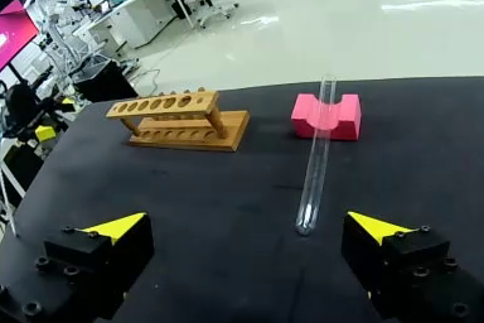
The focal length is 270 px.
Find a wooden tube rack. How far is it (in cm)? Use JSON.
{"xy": [165, 125], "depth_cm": 45.4}
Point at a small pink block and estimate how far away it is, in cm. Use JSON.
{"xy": [342, 116], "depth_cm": 29.3}
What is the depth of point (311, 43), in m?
2.007
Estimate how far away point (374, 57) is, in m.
1.632
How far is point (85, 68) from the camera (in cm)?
228.2
